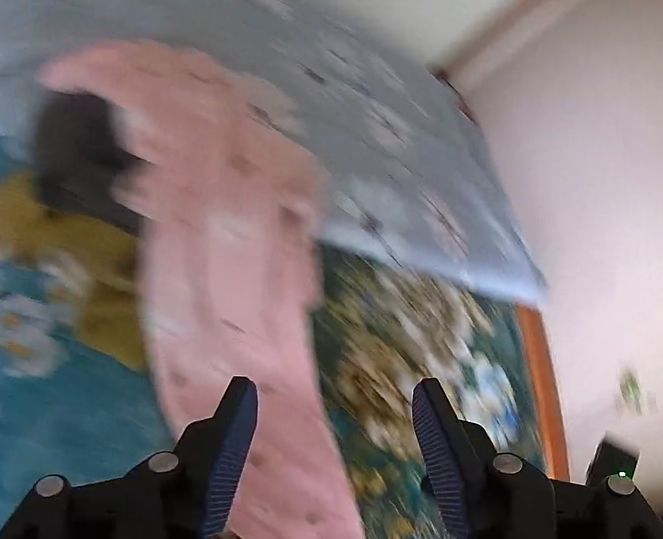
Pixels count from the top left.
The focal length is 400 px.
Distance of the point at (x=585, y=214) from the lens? I'd estimate 1.544m.
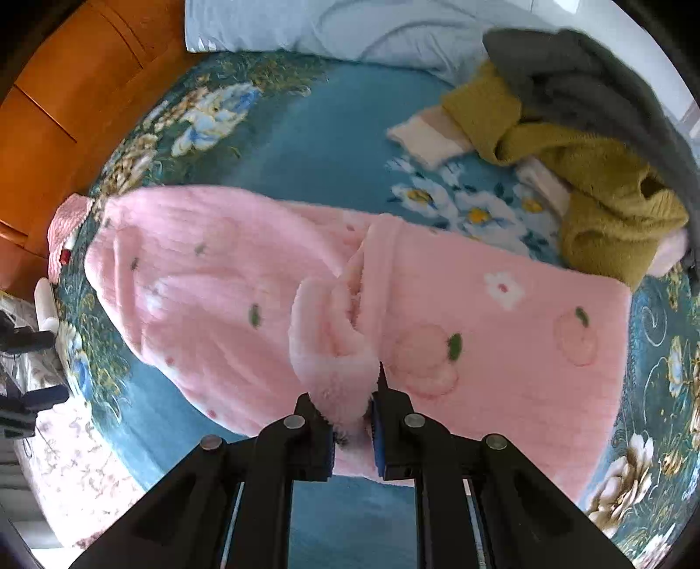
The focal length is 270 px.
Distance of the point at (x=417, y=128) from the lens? I'd estimate 0.257m.
